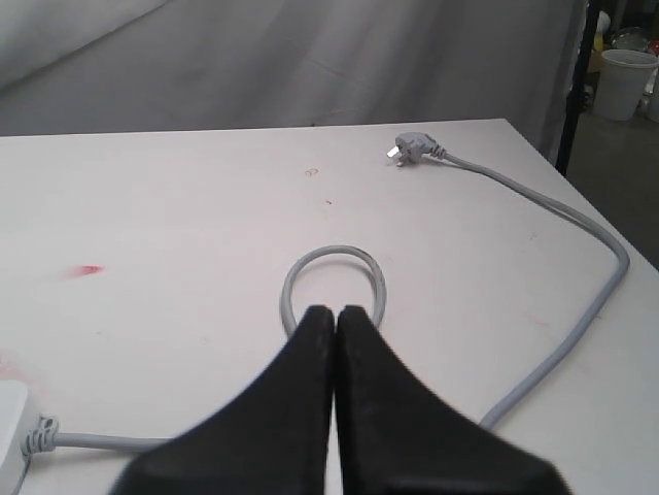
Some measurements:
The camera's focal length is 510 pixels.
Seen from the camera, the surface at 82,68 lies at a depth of 884 mm.
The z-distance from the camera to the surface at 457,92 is 1001 mm.
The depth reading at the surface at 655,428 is 309 mm.
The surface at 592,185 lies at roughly 2158 mm from the camera.
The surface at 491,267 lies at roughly 437 mm from the camera.
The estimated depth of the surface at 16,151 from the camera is 615 mm.
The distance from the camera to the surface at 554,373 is 342 mm.
